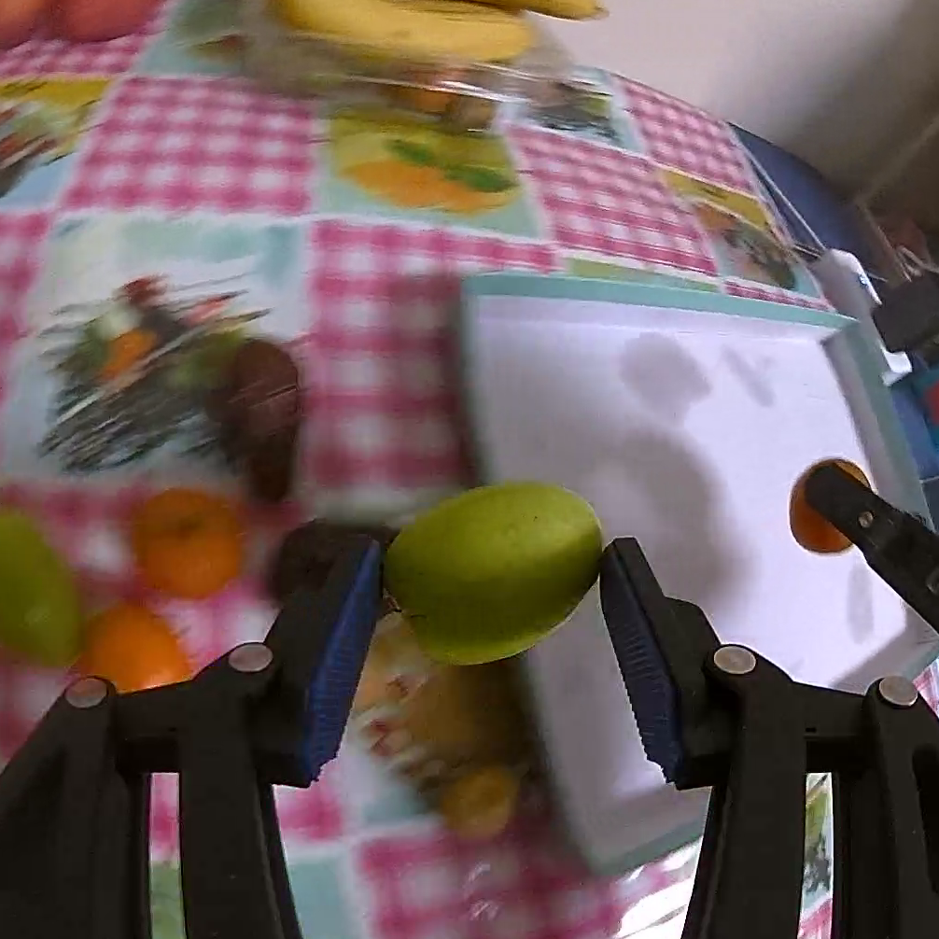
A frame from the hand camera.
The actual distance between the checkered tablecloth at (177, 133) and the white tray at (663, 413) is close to 28.0 cm.
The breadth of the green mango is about 4.6 cm.
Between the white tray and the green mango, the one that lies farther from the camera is the white tray.
